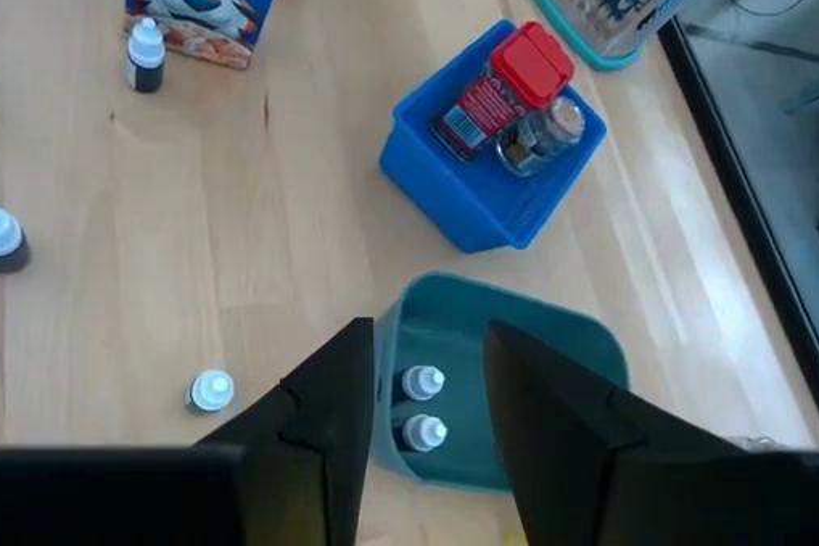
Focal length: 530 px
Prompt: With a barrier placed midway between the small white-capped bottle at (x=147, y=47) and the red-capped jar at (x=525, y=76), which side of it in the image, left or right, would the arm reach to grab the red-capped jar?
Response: Right

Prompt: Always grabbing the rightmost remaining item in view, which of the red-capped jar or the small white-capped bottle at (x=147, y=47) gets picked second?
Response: The small white-capped bottle

